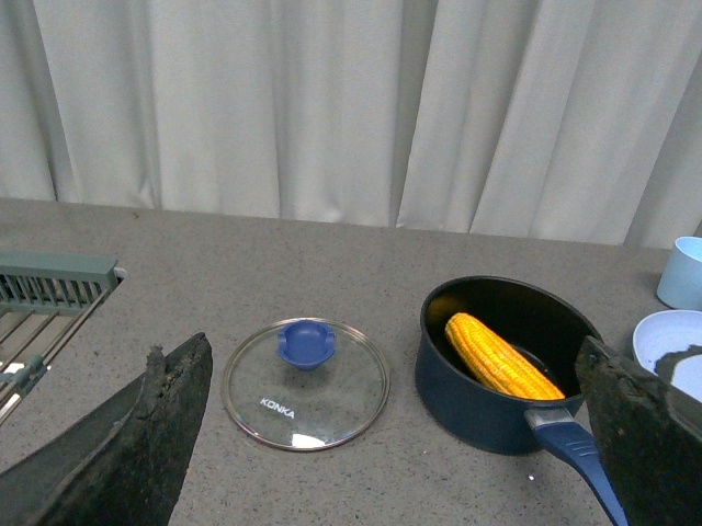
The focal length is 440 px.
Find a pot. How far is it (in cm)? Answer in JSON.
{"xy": [498, 422], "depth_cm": 36.4}
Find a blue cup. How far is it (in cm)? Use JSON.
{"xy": [681, 279], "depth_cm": 57.8}
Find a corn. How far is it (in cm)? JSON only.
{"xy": [490, 358], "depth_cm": 40.5}
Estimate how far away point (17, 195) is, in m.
0.747
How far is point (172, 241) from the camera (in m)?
0.660
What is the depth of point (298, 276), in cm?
60.6
